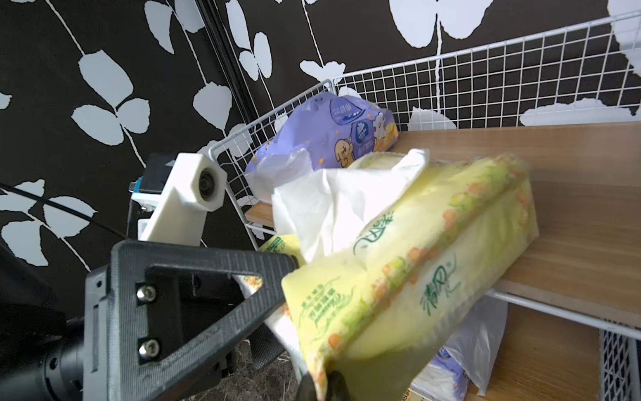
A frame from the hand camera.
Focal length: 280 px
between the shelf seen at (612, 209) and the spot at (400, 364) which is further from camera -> As for the shelf seen at (612, 209) and the spot at (400, 364), the farther away is the shelf seen at (612, 209).
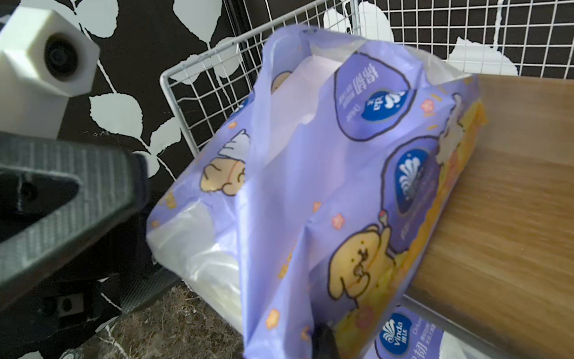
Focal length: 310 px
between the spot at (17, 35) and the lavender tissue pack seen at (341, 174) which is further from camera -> As for the spot at (17, 35) and the lavender tissue pack seen at (341, 174), the farther away is the spot at (17, 35).
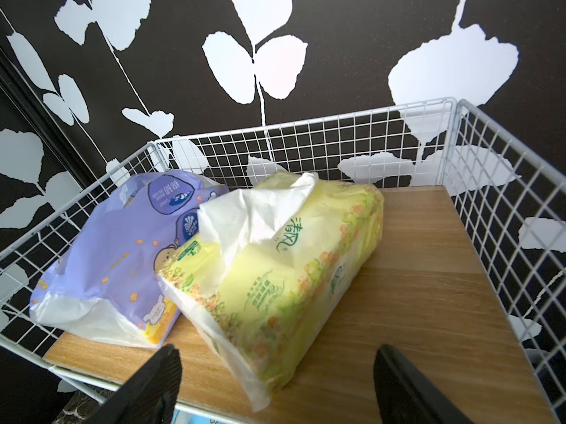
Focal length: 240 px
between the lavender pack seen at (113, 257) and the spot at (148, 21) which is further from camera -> As for the lavender pack seen at (113, 257) and the spot at (148, 21), the farther away is the spot at (148, 21).
